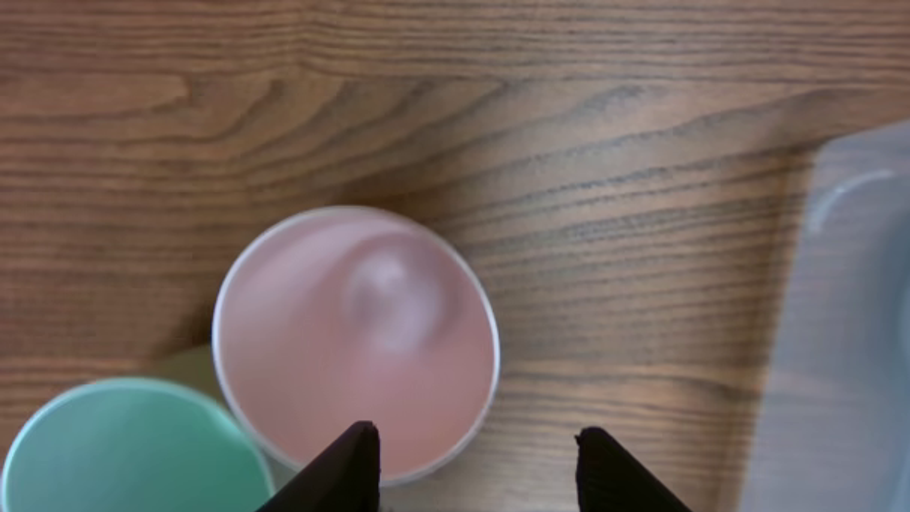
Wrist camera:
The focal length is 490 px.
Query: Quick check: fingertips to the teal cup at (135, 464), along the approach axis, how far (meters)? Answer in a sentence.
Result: Measured along the approach axis, the fingertips are short of the teal cup at (135, 464) by 0.048 meters.
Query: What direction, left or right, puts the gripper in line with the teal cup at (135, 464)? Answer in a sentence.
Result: The side of the gripper that the teal cup at (135, 464) is on is the left.
